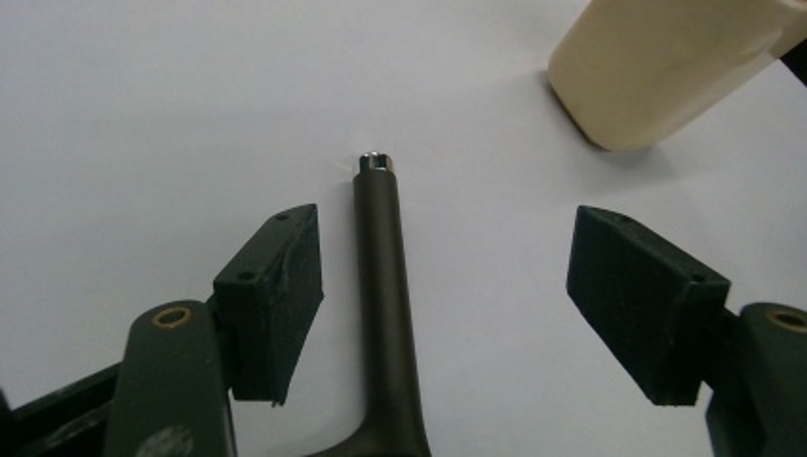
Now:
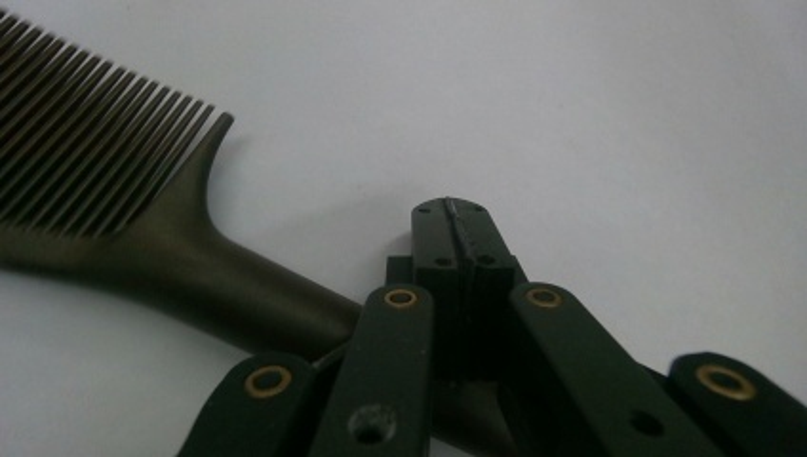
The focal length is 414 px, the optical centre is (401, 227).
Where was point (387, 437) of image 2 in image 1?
on the gripper
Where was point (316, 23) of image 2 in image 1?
[444, 227]
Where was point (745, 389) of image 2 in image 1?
on the gripper
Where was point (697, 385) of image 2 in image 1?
on the gripper
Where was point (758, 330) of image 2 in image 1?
out of view
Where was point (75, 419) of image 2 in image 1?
out of view
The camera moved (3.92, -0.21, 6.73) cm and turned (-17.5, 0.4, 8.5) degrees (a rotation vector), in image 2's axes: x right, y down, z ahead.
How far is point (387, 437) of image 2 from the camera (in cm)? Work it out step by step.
In image 1: it moves with the camera, so can't triangulate
Estimated depth ≈ 4.6 cm
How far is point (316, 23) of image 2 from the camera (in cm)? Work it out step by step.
In image 1: (444, 227)
Lens distortion: small
With the camera's turn undone = (444, 227) rotated by (17.5, -0.4, -8.5) degrees = (433, 90)
Parallax in x = 433 - 316 = 117 px
Pixels from centre = 433 - 401 = 32 px
Depth = (focal length * move right - pixels from centre * move ahead) / parallax = (414 * 3.92 - 32 * 6.73) / 117 = (1622.88 - 215.36) / 117 = 1407.52 / 117 = 12.0 cm
